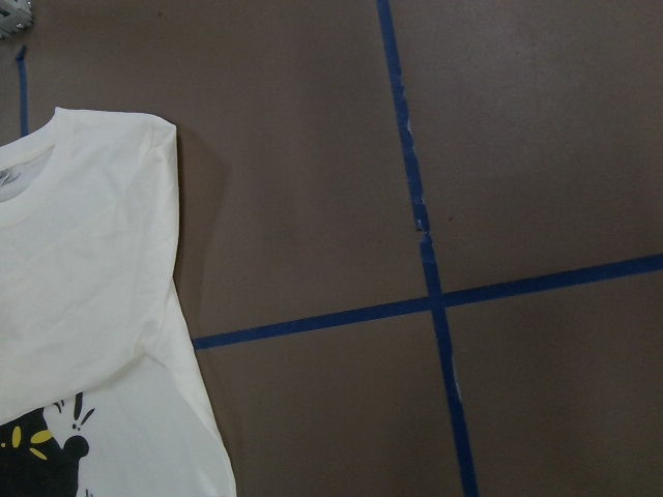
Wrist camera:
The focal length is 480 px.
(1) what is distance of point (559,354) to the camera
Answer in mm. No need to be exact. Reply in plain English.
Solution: I'd estimate 316 millimetres.
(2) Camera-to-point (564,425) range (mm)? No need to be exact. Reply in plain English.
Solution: I'd say 310 millimetres.
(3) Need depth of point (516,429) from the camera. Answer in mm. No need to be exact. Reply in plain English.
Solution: The depth is 319 millimetres.
